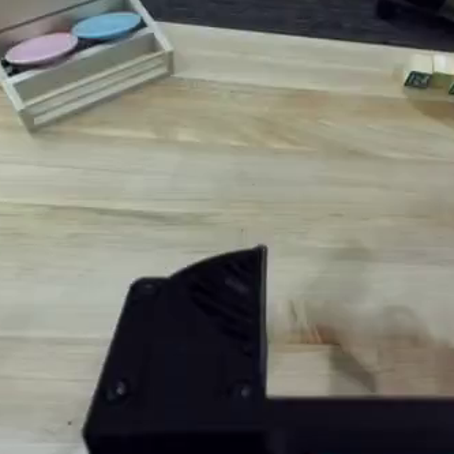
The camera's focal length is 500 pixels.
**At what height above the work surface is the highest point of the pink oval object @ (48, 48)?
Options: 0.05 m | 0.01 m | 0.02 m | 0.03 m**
0.05 m

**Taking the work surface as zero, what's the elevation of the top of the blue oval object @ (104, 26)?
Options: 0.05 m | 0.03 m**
0.05 m

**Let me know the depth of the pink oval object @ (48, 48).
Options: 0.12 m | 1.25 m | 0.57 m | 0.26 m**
0.57 m

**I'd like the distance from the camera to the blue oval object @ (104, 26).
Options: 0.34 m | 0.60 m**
0.60 m

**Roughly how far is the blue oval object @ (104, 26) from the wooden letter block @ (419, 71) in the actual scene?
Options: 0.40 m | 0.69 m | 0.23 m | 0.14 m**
0.40 m

